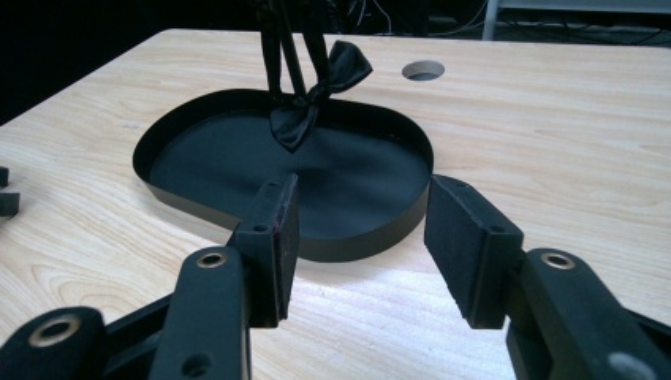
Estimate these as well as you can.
[request] How far is it from the surface at (348, 19) over to the surface at (450, 155)? Use centimetres. Just the number.
[reply] 173.7
[request] Can you see whether the surface at (339, 22) or the surface at (450, 155) is farther from the camera?
[reply] surface at (339, 22)
[request] Need the closer of the surface at (527, 148) and the surface at (451, 29) to the camera.
[reply] surface at (527, 148)
[request] What's the camera depth reading for the surface at (348, 19)? Use centimetres. Just the number.
[reply] 180.8
[request] Guess how far the surface at (429, 336) is from the lens. Use centimetres. Just the number.
[reply] 20.2
[request] how far away is the surface at (296, 274) from the camera in this shot
Use centimetres. Just the number.
[reply] 24.5
[request] Estimate the distance that separates the surface at (451, 29) and the surface at (527, 148). Use centimetres. Just the number.
[reply] 180.9
